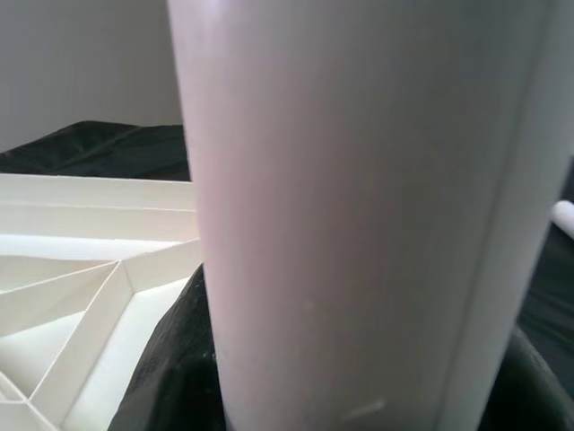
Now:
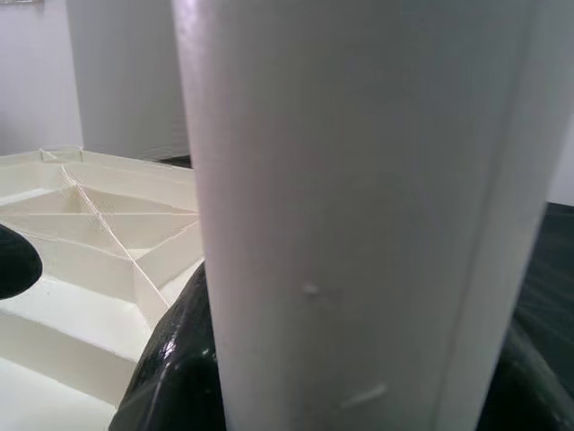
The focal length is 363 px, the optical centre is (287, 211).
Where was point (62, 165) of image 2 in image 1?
out of view
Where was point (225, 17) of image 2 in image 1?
out of view
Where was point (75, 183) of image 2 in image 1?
out of view
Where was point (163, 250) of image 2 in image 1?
[69, 357]
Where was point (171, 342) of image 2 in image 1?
on the gripper
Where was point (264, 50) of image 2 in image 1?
out of view
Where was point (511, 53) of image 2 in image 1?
out of view
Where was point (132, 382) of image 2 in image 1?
on the gripper
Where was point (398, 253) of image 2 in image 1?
out of view
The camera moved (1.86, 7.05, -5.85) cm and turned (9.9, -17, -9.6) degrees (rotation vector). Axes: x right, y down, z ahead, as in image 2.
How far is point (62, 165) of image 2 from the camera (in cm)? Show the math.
In image 1: out of view, so can't triangulate
Depth by eye ≈ 40.3 cm
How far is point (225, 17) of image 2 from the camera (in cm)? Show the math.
In image 1: out of view, so can't triangulate
Depth by eye ≈ 4.2 cm
